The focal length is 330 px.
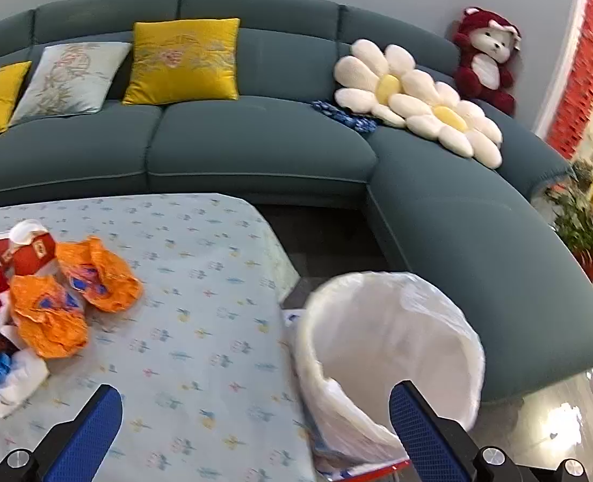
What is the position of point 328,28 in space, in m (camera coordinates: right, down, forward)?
(0.180, -1.007, 1.333)

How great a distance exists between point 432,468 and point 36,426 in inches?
14.44

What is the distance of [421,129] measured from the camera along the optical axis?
122.8 cm

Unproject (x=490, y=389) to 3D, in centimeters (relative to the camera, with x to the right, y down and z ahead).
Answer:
(38.1, 25.9, 51.1)

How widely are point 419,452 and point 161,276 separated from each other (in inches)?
16.09

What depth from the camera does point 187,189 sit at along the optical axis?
93.9 cm

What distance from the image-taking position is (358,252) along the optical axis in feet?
4.120

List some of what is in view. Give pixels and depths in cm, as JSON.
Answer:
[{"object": "white bag", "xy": [389, 343], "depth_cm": 50.9}]

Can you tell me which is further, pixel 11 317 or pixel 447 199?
pixel 447 199

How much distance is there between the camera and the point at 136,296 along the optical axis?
1.239ft

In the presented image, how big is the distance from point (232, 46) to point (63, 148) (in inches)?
29.54

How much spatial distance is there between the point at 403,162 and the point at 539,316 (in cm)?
61.0

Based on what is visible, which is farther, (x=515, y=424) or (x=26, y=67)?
(x=26, y=67)

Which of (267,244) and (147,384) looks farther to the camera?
(267,244)

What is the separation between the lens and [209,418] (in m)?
0.291

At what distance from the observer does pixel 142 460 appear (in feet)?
0.786

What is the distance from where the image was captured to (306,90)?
1340 millimetres

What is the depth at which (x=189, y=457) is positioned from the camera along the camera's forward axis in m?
0.255
